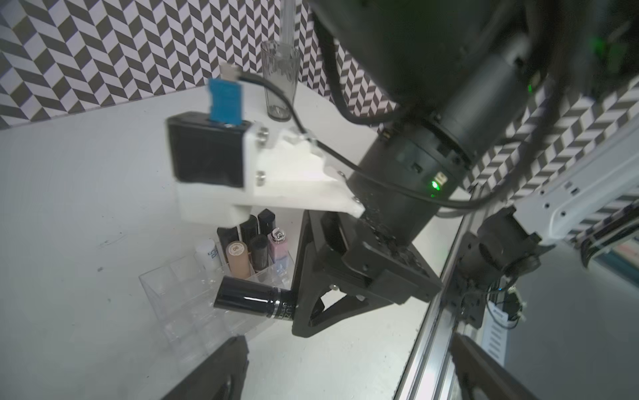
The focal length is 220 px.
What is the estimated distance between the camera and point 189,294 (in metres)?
0.29

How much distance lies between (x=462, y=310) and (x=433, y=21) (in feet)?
1.30

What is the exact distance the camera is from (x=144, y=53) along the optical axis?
1.516 ft

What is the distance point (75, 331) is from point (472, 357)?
0.39 m

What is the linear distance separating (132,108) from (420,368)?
0.71m

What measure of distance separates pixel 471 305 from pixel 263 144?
41.0 centimetres

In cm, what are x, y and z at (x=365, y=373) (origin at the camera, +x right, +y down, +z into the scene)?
(3.4, 19.6, 29.5)

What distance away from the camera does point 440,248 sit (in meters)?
0.46

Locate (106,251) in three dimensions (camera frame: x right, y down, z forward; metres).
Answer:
(-0.315, 0.046, 0.302)

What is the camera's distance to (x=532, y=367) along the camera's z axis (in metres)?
0.36

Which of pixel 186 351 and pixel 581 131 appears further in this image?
pixel 581 131

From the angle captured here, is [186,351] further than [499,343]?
No

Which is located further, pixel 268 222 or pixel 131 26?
pixel 131 26

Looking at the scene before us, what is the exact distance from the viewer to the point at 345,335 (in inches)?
12.46

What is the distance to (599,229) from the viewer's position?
0.55 m

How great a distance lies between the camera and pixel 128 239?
0.32m

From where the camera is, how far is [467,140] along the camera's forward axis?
112 mm
